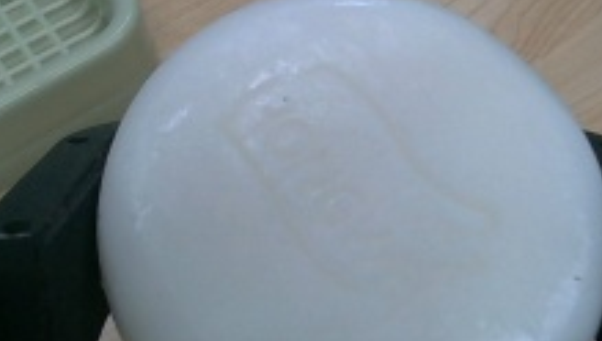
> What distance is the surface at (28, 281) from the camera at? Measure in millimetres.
It's 64 mm away.
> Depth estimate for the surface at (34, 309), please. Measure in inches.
I'd estimate 2.6 in.
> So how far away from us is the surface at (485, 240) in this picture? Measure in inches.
The camera is 2.7 in from the surface at (485, 240).
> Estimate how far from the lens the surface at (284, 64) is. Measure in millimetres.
The camera is 73 mm from the surface at (284, 64).
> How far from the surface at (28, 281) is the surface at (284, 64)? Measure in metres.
Looks like 0.038 m.
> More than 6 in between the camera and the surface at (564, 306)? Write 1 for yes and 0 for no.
0
